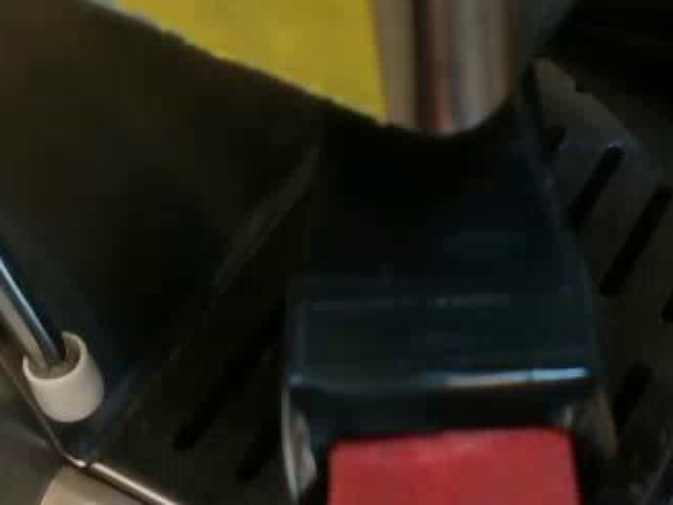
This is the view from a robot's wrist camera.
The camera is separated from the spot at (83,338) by 0.256 metres.
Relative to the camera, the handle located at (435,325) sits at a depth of 0.100 metres.
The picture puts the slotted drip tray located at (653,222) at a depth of 0.295 metres.
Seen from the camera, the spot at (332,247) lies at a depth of 0.107 metres.
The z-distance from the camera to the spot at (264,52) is 0.094 metres.
